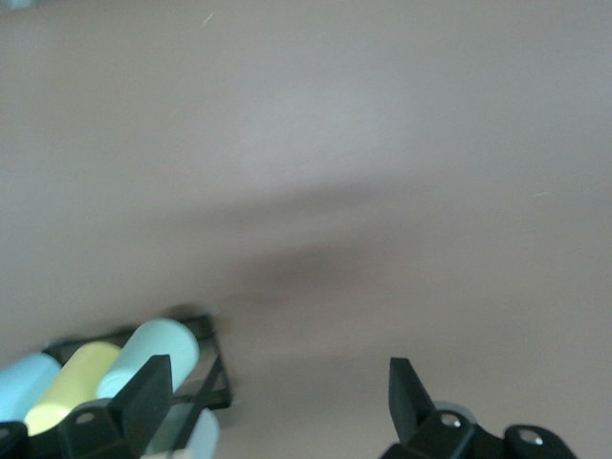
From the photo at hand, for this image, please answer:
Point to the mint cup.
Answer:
(148, 355)

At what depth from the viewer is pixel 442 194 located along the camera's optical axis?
0.456 metres

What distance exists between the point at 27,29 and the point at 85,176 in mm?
172

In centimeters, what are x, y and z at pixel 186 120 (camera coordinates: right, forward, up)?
(-14.4, 43.7, 13.1)

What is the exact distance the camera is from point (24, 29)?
0.418m

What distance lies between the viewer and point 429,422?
104 mm

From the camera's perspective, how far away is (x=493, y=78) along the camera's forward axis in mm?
432

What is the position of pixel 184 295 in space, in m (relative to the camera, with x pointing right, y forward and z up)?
(-0.160, 0.476, -0.084)

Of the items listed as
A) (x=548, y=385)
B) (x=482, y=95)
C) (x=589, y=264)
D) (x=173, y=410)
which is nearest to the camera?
(x=173, y=410)

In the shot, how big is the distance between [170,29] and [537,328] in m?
0.591

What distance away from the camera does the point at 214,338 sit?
48.4 centimetres

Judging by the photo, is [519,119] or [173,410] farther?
[519,119]

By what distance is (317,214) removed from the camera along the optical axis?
45.9cm

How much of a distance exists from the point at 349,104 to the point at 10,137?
40.7 cm

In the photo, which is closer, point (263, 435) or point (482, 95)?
point (482, 95)

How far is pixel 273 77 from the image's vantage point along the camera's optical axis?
16.91 inches

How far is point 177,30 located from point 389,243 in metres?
0.355

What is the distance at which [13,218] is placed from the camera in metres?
0.457
